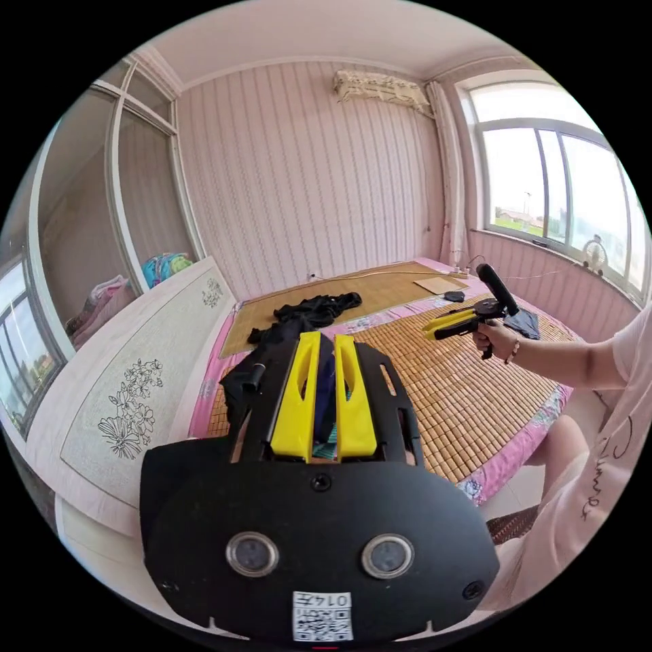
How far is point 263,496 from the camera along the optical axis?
0.040 metres

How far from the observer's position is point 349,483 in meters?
0.045

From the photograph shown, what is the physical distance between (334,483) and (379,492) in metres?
0.014

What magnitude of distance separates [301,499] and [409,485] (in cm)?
3.2

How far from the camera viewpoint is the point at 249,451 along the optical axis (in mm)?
56

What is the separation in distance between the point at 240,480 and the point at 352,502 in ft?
0.109

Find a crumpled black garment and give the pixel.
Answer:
(312,311)

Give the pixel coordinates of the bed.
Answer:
[516,445]

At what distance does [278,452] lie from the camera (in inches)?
2.33

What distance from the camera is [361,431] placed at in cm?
6.6

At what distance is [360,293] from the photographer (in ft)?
4.179

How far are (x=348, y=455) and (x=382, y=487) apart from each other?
0.061ft

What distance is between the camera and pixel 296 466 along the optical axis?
0.049 meters

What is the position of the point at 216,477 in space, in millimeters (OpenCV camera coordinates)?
(-35, 45, 43)

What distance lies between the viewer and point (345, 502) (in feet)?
0.132

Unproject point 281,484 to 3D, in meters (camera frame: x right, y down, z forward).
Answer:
(-0.014, 0.044, 0.044)

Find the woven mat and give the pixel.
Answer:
(435, 380)
